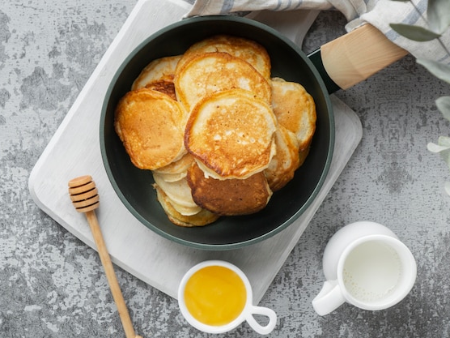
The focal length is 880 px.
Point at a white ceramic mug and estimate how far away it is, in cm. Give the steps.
Location: (365, 269)
Edges: (312, 301), (408, 248)
Size in the image = sqrt((408 - 312)^2 + (301 - 248)^2) = 110 px
True size ≈ 11.0 cm
Distance from the camera = focal length * true size / size in the image = 880 * 11.0 / 110 = 88.0 cm
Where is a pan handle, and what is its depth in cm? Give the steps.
Location: (354, 57)
Edges: (317, 70), (394, 44)
Size in the image = sqrt((394 - 317)^2 + (70 - 44)^2) = 81 px
True size ≈ 7.9 cm
Distance from the camera = focal length * true size / size in the image = 880 * 7.9 / 81 = 85.8 cm
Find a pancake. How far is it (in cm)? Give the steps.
Location: (217, 78)
Edges: (175, 79), (267, 80)
Size in the image = sqrt((267 - 175)^2 + (80 - 79)^2) = 92 px
True size ≈ 8.9 cm
Distance from the camera = focal length * true size / size in the image = 880 * 8.9 / 92 = 85.1 cm
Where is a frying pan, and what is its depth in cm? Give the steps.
Location: (282, 67)
Edges: (121, 198), (384, 38)
Size in the image = sqrt((384 - 121)^2 + (198 - 38)^2) = 308 px
True size ≈ 30.7 cm
Distance from the camera = focal length * true size / size in the image = 880 * 30.7 / 308 = 87.7 cm
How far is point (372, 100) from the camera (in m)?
0.937
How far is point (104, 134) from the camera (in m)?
0.849
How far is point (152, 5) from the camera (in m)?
0.893
